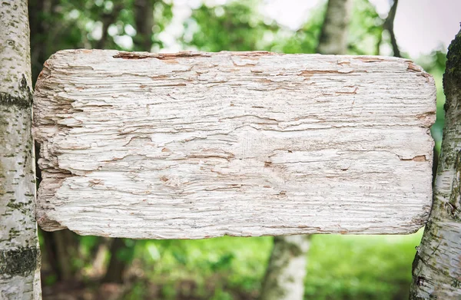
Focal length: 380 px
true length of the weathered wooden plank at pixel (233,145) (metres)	0.590
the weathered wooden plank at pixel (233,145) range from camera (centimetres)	56.7
